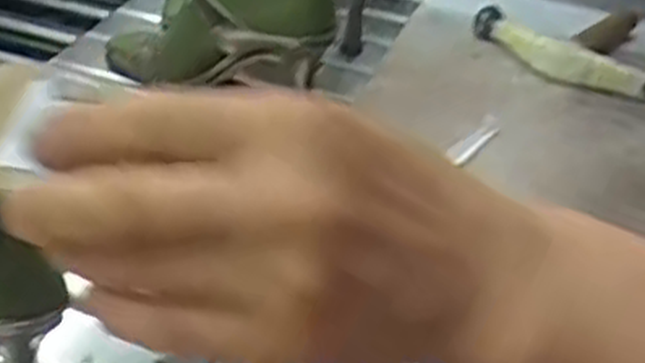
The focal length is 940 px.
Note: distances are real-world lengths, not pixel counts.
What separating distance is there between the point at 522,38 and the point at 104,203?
0.636 meters

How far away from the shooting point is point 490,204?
0.951 ft

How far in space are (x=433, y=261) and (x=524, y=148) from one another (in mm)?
454

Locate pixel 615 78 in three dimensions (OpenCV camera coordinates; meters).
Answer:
(0.230, -0.081, 0.782)

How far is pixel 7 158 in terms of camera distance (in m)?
0.290

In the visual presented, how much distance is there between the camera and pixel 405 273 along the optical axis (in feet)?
0.886

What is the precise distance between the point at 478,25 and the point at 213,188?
63.2 centimetres

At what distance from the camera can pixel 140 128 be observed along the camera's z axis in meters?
0.263

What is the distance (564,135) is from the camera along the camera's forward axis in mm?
723

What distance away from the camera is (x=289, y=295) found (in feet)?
0.826

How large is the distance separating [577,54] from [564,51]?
0.034ft

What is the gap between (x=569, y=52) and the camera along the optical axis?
2.558 feet

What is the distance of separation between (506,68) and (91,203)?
23.25 inches

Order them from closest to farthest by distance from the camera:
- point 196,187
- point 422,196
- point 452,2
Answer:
point 196,187
point 422,196
point 452,2

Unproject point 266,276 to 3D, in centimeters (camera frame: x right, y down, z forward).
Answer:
(-1.5, 2.5, 25.2)

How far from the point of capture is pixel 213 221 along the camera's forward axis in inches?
9.88

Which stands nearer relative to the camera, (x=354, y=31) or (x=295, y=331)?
(x=295, y=331)

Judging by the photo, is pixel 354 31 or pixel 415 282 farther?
pixel 354 31

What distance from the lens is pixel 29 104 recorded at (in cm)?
29.0

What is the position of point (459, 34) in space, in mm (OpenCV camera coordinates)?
(119, -129, 850)

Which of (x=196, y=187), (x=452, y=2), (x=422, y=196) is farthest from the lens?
(x=452, y=2)

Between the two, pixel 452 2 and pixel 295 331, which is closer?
pixel 295 331

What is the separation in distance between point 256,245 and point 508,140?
48.7 centimetres
